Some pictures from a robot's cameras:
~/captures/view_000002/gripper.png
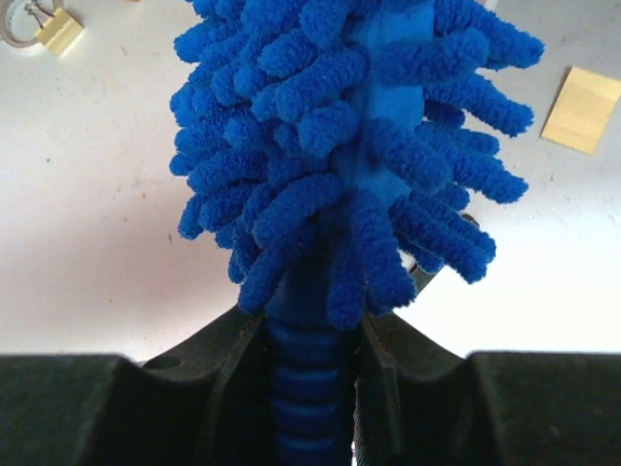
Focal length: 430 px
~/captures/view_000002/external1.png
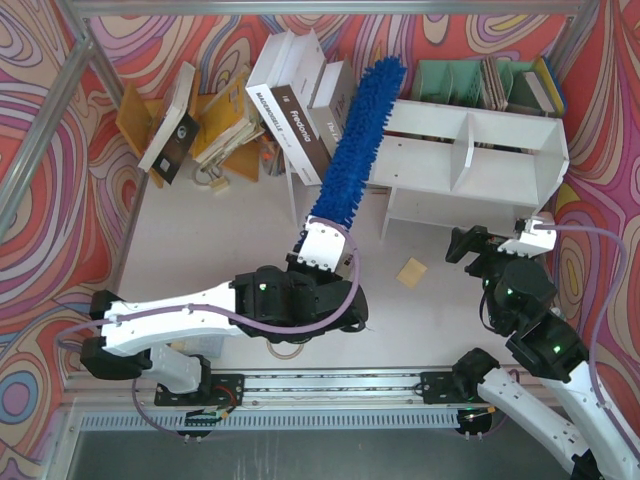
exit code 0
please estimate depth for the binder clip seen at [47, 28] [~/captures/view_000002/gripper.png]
536mm.
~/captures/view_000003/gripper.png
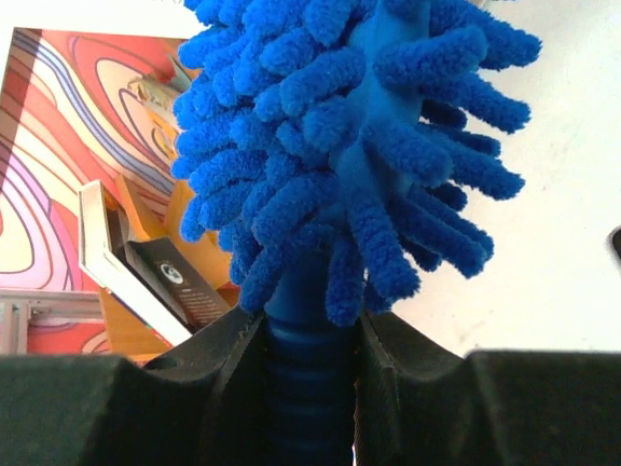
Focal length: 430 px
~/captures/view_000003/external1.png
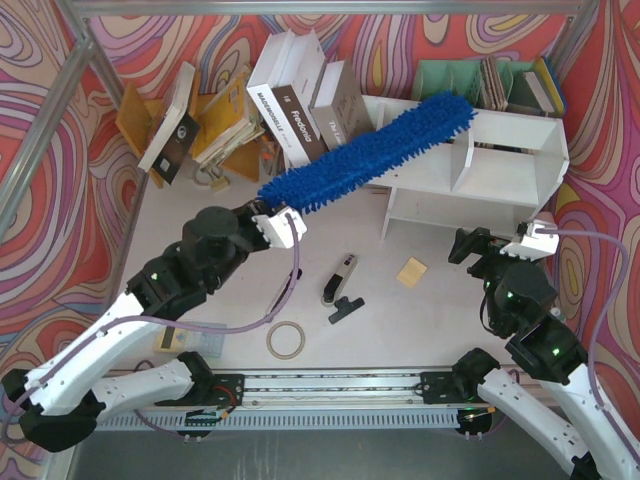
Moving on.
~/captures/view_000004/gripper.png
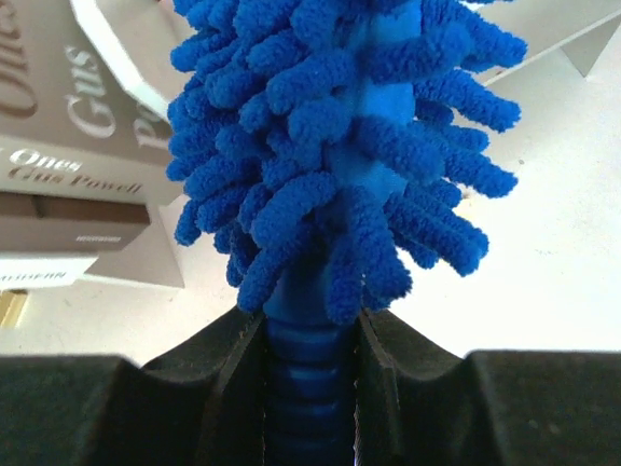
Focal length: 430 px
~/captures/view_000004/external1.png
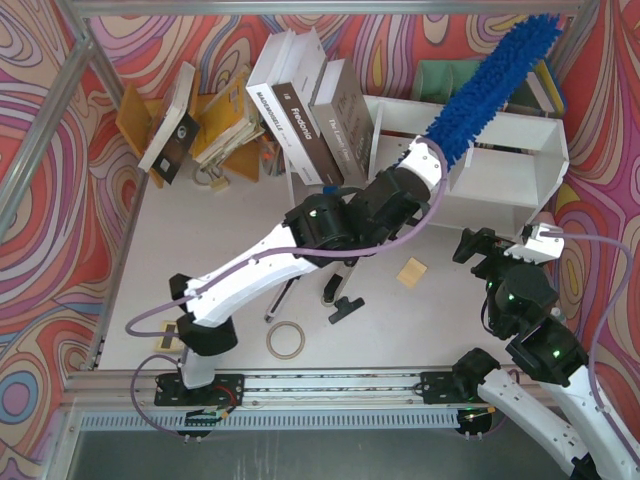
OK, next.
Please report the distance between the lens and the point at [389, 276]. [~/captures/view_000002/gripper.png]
79mm.
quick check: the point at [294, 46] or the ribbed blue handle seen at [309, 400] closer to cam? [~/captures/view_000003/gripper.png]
The point at [294, 46].
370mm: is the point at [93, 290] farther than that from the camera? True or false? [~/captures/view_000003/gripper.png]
True.
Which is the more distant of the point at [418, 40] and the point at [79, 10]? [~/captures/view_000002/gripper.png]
The point at [79, 10].
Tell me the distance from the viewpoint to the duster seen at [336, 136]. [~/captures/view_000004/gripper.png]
88mm.
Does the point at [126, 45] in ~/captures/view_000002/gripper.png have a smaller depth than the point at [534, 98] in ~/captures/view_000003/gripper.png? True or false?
False.
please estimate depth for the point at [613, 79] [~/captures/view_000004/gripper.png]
477mm.
